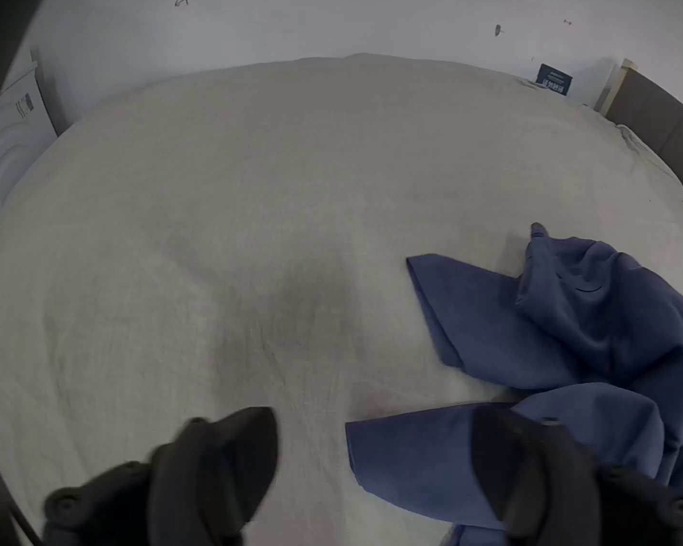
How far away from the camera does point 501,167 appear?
0.28 metres

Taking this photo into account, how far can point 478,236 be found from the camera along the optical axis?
0.690 feet

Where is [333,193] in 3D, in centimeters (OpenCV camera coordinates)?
(-0.8, -7.0, 23.4)

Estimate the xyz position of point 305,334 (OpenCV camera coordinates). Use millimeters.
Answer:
(-22, 37, 163)

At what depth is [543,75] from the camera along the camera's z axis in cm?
64.4

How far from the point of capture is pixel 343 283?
183 millimetres

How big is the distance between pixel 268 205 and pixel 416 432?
20.0 cm

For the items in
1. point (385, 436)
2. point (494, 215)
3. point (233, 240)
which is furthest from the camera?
point (494, 215)

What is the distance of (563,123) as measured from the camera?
0.43 meters

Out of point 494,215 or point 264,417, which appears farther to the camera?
point 494,215

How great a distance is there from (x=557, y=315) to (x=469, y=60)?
943 millimetres

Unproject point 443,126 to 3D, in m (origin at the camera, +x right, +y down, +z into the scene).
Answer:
(0.137, -0.209, 0.329)

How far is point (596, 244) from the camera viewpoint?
180 millimetres

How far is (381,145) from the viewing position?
0.28 m

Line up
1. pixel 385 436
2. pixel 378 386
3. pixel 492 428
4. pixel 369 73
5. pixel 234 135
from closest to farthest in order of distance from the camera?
pixel 492 428, pixel 385 436, pixel 378 386, pixel 234 135, pixel 369 73

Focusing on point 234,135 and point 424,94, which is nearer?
point 234,135

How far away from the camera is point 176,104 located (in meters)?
0.41

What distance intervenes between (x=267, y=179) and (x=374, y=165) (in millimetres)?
107

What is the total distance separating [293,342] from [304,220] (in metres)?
0.10

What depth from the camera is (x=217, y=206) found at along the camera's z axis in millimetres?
226

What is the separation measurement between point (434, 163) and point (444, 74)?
1.606ft

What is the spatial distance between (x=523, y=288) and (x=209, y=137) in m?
0.38

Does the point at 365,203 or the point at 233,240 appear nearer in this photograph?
the point at 233,240
